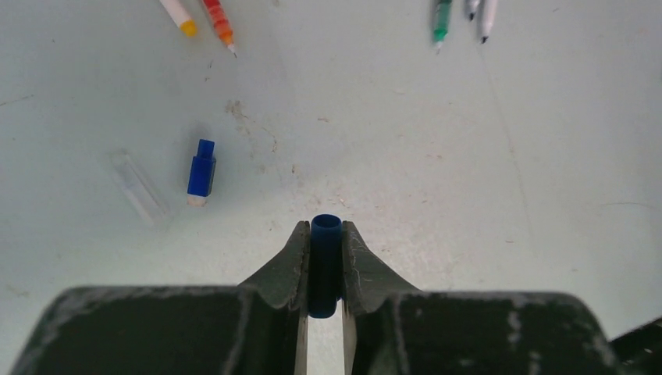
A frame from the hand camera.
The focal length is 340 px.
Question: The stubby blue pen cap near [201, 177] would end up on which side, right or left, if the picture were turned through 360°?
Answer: left

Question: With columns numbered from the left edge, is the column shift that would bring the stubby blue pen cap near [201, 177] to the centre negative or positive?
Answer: positive

